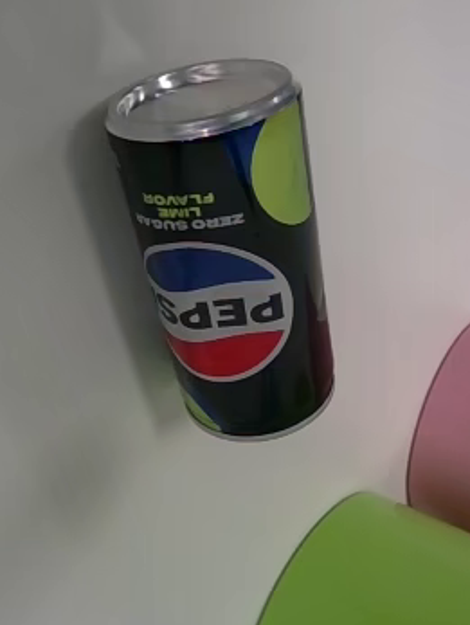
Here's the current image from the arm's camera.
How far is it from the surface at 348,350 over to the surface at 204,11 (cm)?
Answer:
18.3 cm
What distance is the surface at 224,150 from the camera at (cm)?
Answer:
16.8 cm
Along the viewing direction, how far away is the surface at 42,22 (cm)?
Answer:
17.4 cm
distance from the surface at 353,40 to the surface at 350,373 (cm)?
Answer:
15.8 cm
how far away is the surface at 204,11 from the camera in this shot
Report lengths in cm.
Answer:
21.5 cm
